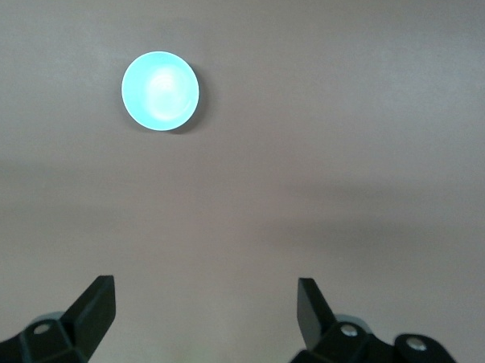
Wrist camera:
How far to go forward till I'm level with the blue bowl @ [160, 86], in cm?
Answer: 36.3 centimetres.
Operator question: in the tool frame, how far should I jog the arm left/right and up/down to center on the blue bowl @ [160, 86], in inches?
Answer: 3.9 inches left and 6.2 inches up.
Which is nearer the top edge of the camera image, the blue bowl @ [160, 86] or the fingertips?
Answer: The blue bowl @ [160, 86].
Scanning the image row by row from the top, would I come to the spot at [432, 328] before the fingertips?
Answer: No.
